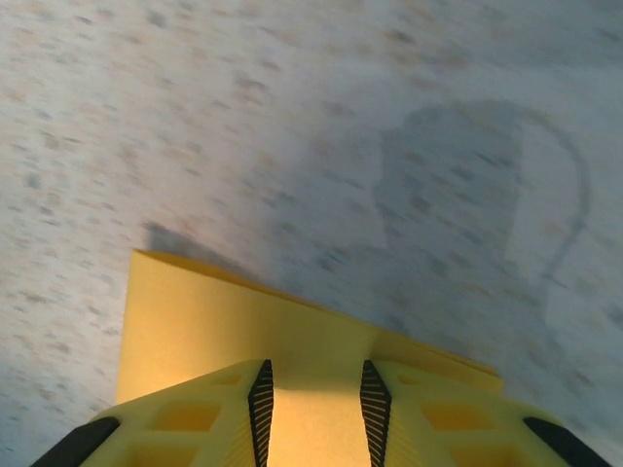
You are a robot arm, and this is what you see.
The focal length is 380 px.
Pixel column 67, row 207 has a depth from the camera of eleven centimetres.
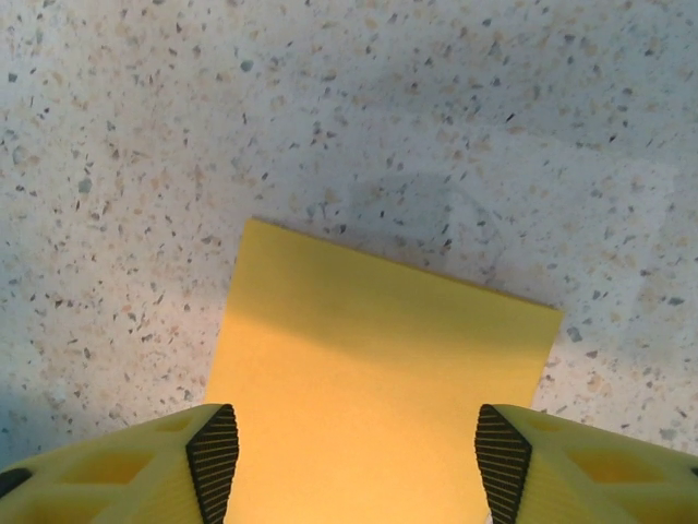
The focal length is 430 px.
Pixel column 219, row 190 has a depth from the camera of thirteen centimetres.
